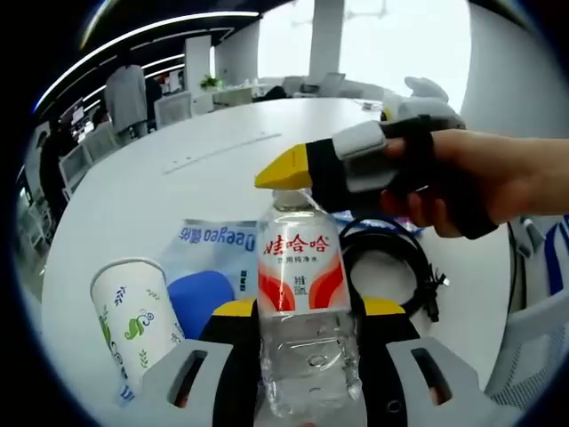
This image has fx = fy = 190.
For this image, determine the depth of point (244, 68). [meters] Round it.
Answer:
about 3.42 m
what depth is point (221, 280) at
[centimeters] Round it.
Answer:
about 15 cm
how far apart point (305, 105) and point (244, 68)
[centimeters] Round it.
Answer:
about 436 cm
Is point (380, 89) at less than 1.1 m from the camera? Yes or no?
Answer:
no
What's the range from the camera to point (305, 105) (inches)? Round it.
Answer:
about 32 in
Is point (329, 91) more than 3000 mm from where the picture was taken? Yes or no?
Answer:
no
